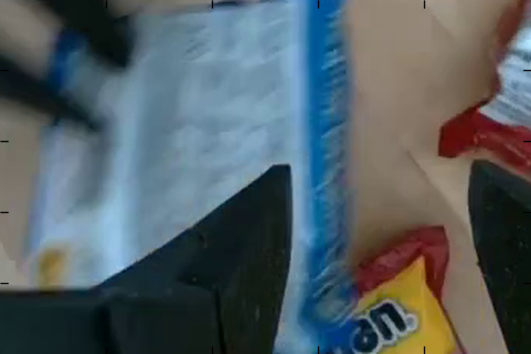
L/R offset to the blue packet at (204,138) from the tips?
2.4 inches to the left.

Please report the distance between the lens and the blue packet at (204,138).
Approximately 7.5 inches.

